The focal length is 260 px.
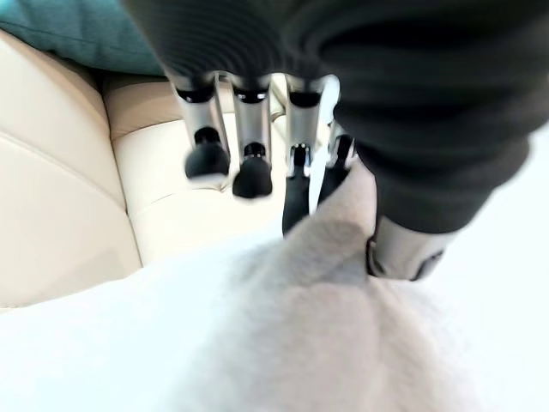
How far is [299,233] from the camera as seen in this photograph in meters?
0.10

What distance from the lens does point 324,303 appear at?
92mm

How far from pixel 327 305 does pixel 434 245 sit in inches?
1.59

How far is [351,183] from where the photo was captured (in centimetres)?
11.2

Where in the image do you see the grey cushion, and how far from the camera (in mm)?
[326,326], 89 mm

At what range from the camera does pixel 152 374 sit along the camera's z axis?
108 mm

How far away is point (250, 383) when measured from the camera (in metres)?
0.09

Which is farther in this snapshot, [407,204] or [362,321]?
[362,321]

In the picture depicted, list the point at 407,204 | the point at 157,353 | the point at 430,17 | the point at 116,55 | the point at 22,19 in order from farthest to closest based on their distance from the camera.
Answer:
the point at 116,55 → the point at 22,19 → the point at 157,353 → the point at 407,204 → the point at 430,17

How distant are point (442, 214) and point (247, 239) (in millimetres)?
99

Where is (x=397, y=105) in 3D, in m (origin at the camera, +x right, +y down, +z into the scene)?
(0.022, -0.021, 0.051)

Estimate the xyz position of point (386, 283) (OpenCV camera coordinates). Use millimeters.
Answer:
(39, 26, 97)

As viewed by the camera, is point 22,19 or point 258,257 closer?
point 258,257

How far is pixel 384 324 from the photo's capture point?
118mm

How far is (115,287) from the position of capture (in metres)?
0.14

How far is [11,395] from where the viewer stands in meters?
0.11

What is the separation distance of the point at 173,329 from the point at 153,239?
31.0 centimetres

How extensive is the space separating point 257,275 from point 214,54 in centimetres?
7.6

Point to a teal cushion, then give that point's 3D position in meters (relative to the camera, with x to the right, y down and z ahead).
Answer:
[87, 31], at (-0.318, -0.294, 0.419)
